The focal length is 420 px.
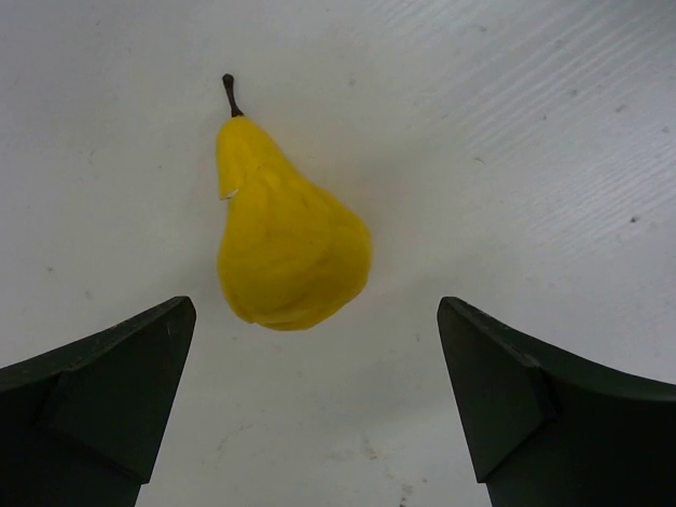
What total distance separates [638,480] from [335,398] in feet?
0.622

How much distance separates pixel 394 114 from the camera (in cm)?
17.9

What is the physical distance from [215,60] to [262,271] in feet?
0.315

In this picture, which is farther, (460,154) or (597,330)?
(597,330)

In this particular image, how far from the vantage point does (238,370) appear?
0.775 feet

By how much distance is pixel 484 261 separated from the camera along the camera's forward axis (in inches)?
7.78

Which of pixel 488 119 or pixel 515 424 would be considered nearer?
pixel 515 424

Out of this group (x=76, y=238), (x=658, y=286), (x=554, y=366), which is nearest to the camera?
(x=554, y=366)

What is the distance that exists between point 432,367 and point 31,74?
240 millimetres

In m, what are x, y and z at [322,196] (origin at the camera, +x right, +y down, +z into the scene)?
(-0.006, -0.022, 0.168)

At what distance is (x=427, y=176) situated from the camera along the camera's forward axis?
0.186 m

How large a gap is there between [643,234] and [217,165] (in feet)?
0.615

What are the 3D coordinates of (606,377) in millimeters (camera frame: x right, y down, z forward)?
(49, 23, 77)

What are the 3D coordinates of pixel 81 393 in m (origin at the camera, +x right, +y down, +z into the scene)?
(-0.053, 0.029, 0.084)

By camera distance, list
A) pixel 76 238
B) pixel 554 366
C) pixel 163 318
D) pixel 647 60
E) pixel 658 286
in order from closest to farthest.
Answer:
pixel 554 366 → pixel 163 318 → pixel 647 60 → pixel 658 286 → pixel 76 238

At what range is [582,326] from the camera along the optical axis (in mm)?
205

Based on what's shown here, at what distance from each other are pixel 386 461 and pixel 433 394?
0.187 ft

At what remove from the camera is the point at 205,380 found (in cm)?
24.2

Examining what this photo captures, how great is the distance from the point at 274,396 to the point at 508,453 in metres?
0.169

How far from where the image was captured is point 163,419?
125mm

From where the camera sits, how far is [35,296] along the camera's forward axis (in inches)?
9.21

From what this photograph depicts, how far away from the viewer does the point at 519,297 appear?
202 mm

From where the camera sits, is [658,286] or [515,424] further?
[658,286]
